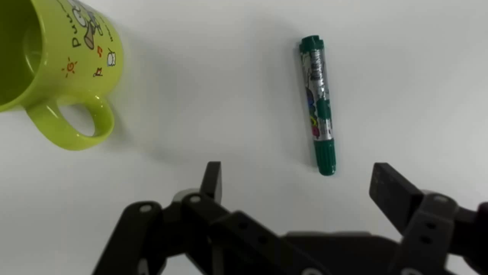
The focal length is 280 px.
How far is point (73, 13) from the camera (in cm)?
17.5
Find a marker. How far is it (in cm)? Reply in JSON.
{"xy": [318, 96], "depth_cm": 23.4}
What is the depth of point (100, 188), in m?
0.263
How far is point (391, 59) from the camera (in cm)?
24.0
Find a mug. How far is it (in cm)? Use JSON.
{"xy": [83, 65], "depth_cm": 17.6}
